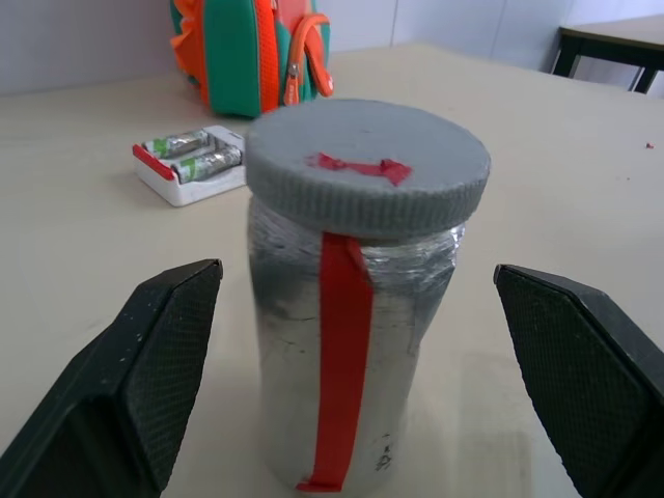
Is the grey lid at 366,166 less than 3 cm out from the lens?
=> No.
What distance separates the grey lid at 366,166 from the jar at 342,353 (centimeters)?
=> About 3.6 cm.
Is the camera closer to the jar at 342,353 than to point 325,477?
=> Yes.
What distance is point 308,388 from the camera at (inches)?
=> The depth is 3.4 in.
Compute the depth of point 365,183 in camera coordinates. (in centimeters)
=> I'd say 6.2 cm.
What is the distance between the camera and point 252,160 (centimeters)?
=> 6.8 cm, roughly.
